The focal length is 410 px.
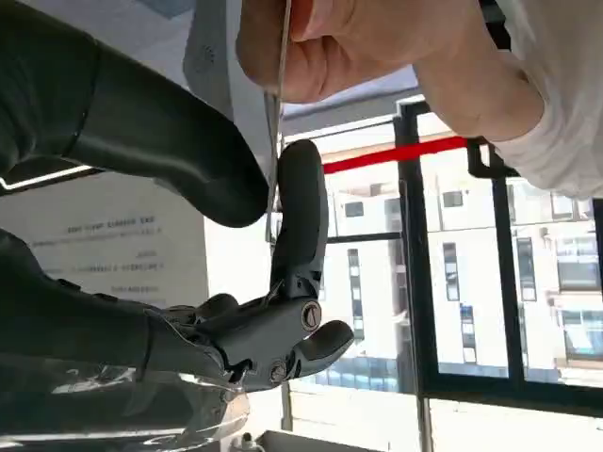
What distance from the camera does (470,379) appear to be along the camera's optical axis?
3.177 meters

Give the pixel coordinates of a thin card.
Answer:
(279, 113)

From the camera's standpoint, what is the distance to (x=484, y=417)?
321.1cm

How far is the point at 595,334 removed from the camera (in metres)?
2.867

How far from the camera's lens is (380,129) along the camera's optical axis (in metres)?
3.692

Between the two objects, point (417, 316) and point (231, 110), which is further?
point (417, 316)

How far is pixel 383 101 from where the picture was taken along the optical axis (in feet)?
11.468

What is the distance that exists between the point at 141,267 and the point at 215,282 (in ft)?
2.357

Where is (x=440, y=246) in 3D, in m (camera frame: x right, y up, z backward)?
(1.144, -0.168, -3.431)

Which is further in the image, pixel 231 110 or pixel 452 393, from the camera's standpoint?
pixel 452 393

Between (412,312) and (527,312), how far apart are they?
820mm

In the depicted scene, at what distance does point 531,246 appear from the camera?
3108 millimetres

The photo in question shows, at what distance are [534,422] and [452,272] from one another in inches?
48.10

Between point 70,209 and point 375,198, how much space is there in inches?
115.77

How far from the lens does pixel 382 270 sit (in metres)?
3.693

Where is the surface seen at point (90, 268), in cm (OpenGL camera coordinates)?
(-194.2, -39.6, -364.2)

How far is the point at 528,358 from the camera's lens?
3028 mm

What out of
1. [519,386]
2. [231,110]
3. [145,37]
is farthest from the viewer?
[519,386]
